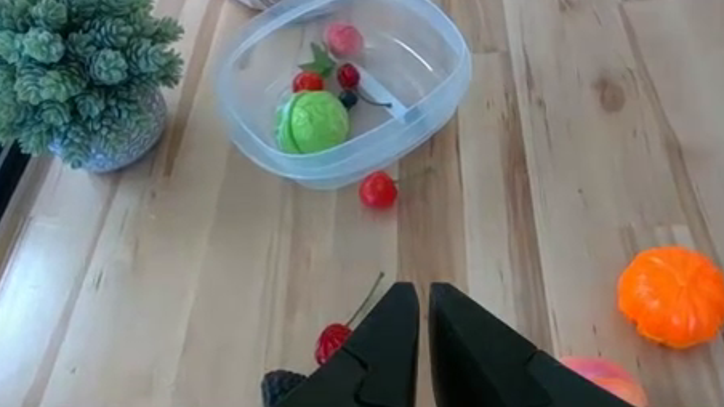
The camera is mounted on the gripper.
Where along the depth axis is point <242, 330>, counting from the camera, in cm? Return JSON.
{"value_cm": 32.7}
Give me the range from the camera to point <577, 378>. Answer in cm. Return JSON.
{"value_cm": 6.5}
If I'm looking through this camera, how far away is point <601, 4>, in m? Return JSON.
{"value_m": 0.419}
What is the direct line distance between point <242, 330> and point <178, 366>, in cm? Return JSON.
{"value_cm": 4.4}
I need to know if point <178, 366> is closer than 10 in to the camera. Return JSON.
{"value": false}
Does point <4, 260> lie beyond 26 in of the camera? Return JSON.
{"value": false}
